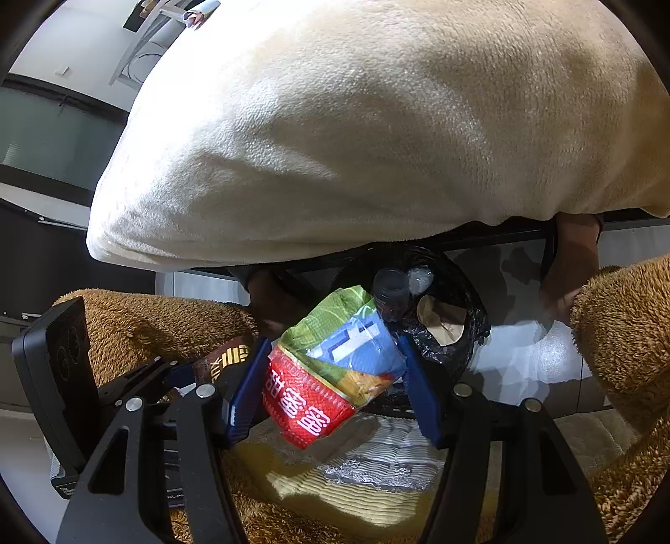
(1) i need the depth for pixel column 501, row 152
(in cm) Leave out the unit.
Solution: 8.2
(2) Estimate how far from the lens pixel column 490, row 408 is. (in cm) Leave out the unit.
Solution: 6.1
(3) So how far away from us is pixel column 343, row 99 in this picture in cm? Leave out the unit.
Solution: 7.6
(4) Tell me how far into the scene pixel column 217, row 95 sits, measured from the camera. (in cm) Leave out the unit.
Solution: 8.9
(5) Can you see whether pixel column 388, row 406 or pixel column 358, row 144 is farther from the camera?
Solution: pixel column 388, row 406
